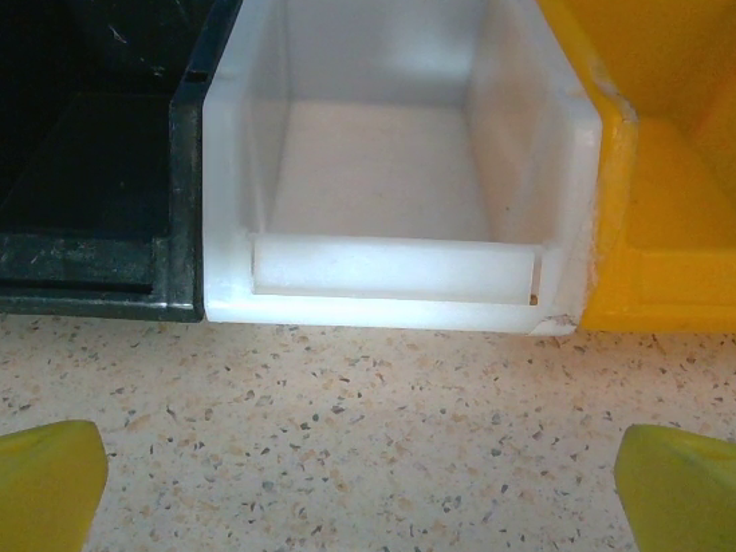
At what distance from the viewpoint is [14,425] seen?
0.547 feet

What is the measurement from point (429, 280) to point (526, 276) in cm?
3.1

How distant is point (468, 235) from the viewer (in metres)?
0.23

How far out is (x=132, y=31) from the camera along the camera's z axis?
0.862 ft

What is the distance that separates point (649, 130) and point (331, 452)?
0.832 feet

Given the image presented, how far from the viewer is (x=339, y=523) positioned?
155mm

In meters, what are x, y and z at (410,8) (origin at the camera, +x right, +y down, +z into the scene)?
(0.021, -0.133, 0.255)

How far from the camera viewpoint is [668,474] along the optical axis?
0.266 feet

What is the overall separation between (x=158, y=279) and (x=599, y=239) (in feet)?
0.45

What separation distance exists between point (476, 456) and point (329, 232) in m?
0.11

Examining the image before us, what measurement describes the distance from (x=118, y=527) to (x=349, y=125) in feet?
0.71

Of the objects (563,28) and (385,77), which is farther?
(385,77)

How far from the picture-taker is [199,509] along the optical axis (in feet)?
0.51

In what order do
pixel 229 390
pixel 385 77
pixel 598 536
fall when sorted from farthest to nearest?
pixel 385 77 → pixel 229 390 → pixel 598 536

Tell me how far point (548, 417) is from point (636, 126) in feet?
0.32

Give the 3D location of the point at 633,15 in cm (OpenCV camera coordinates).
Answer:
(13.2, -13.0, 25.8)

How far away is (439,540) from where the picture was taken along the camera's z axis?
153 mm

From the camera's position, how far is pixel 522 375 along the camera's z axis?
19.0 cm

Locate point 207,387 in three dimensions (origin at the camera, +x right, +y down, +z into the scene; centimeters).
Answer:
(-5.6, 3.9, 18.0)

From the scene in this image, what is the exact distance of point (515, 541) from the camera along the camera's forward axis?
15.4 centimetres

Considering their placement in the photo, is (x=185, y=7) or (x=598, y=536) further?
(x=185, y=7)

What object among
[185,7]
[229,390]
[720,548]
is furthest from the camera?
[185,7]

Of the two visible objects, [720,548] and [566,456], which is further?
[566,456]
